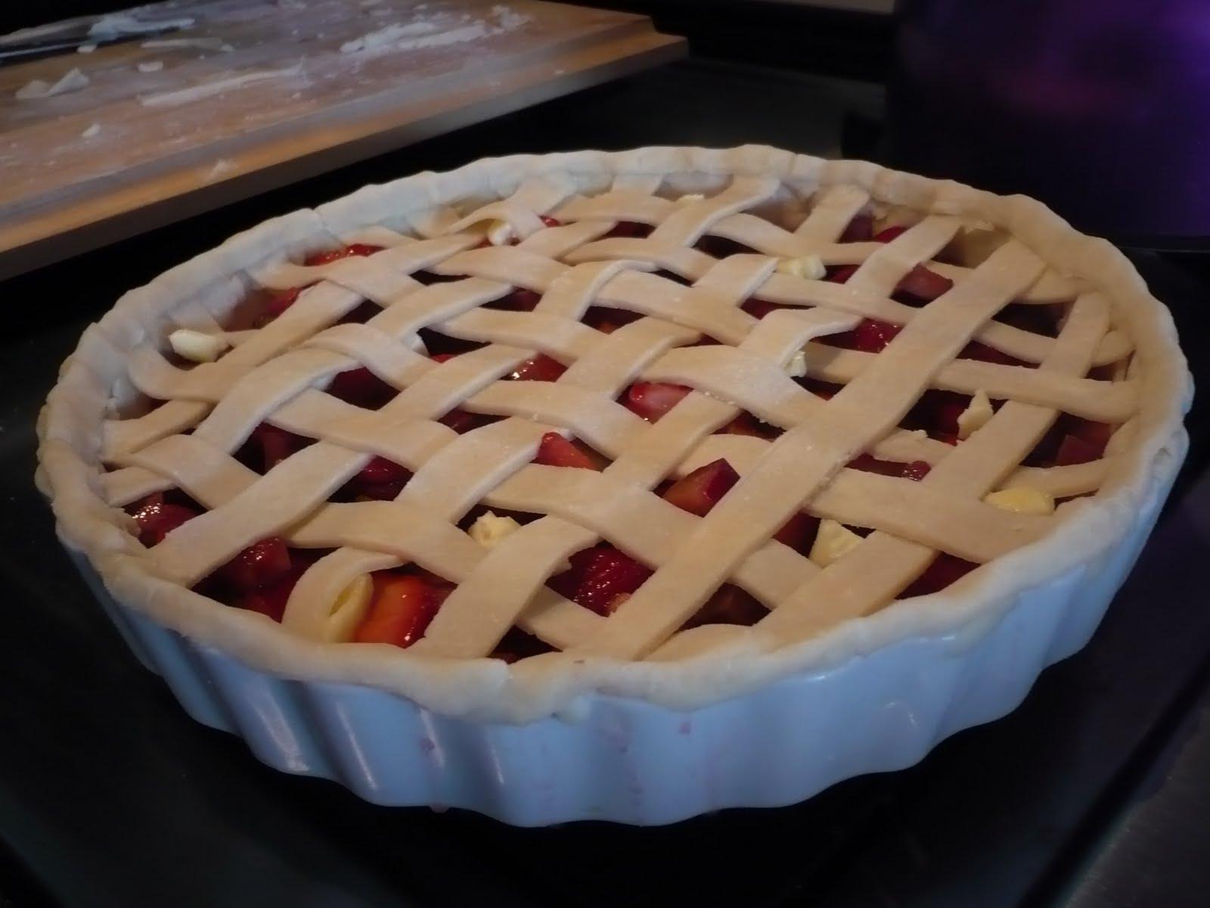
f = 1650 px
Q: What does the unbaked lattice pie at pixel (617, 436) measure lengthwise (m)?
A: 0.273
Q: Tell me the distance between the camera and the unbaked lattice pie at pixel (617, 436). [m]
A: 0.392
